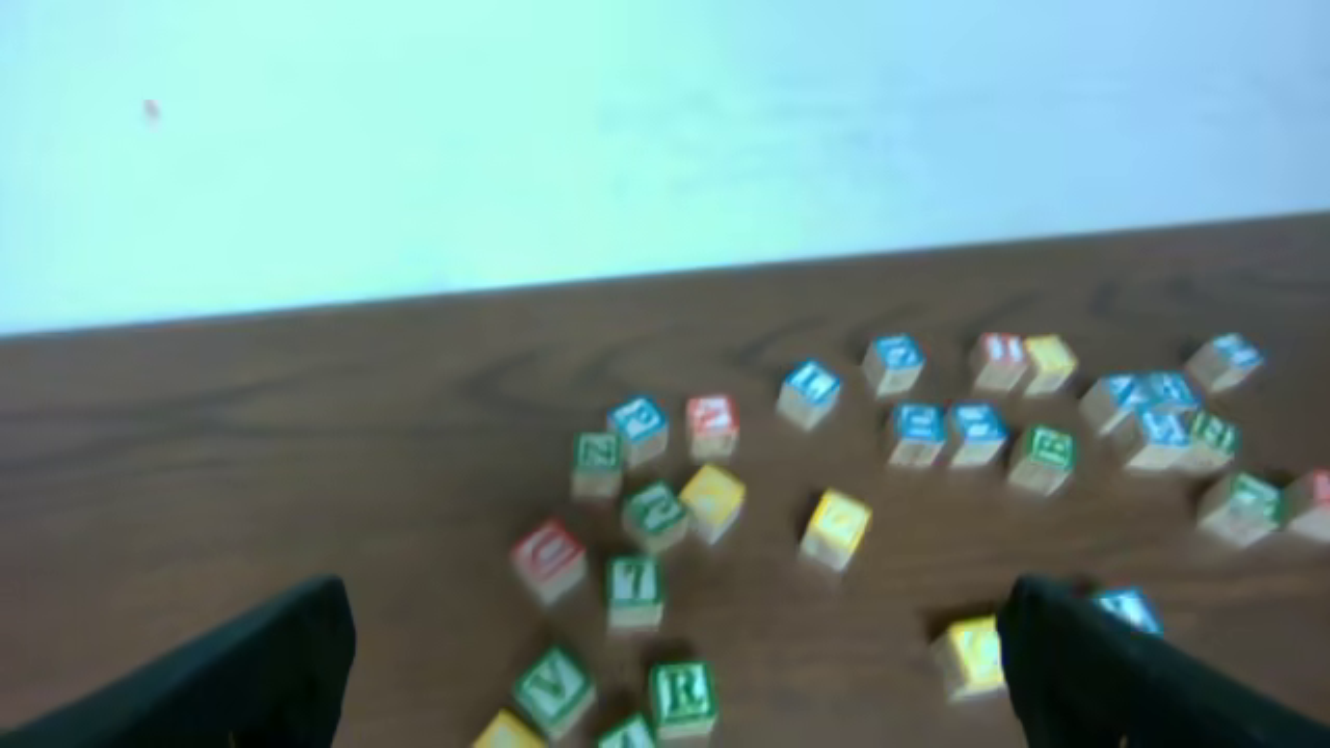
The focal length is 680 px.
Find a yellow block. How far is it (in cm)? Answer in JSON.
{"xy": [842, 516], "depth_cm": 40.6}
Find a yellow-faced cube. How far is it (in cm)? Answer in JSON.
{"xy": [713, 491], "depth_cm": 41.1}
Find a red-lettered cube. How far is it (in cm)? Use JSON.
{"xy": [547, 553], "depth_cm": 38.0}
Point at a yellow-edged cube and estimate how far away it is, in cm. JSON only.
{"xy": [967, 651], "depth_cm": 35.7}
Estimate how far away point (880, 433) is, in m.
0.483
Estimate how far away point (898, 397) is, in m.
0.505
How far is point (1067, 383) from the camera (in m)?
0.523
